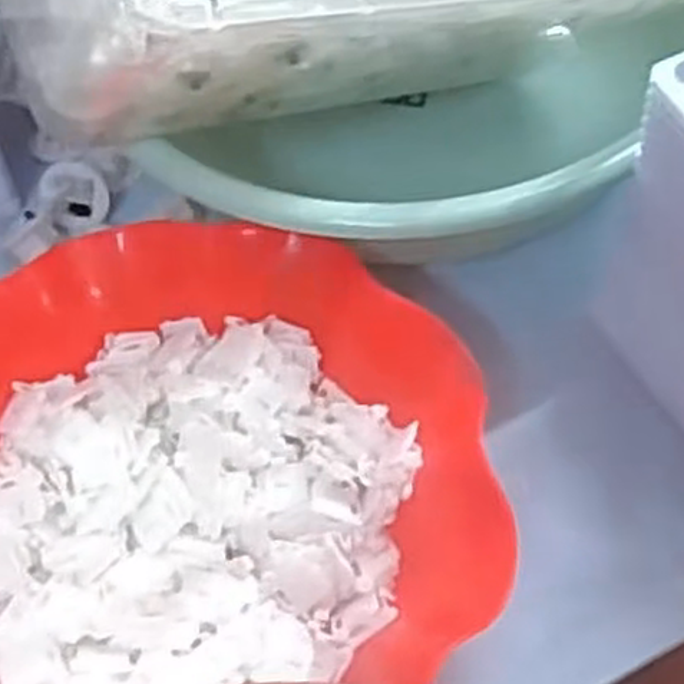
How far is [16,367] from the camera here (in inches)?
16.08

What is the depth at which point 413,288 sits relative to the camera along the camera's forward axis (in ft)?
1.562

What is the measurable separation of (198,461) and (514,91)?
0.803ft

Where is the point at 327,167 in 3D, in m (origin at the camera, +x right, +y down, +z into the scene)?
(-0.007, -0.090, 0.537)

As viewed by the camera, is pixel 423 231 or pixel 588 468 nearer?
pixel 423 231

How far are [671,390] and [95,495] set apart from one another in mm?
224

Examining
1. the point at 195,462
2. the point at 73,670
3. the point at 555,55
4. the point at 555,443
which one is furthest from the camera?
the point at 555,55

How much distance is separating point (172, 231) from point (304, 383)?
0.257 feet

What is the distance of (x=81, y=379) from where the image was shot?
415mm

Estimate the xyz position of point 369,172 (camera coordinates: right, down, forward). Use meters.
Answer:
(0.014, -0.087, 0.535)

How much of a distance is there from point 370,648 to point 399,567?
34 millimetres

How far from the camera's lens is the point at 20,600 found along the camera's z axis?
0.371 m

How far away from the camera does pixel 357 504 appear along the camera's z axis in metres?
0.398

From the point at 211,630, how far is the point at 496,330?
0.179 meters

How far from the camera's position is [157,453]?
396 mm

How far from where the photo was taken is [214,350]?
0.418m

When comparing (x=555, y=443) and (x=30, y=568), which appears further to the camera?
(x=555, y=443)

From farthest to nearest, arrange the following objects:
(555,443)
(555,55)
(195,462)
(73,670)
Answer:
(555,55) → (555,443) → (195,462) → (73,670)

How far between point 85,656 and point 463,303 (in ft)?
0.716

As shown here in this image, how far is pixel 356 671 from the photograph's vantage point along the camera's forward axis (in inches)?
14.17

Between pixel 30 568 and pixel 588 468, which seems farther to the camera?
pixel 588 468

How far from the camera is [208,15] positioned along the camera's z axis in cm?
25.4

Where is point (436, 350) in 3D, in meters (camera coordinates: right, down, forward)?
(0.035, 0.003, 0.383)
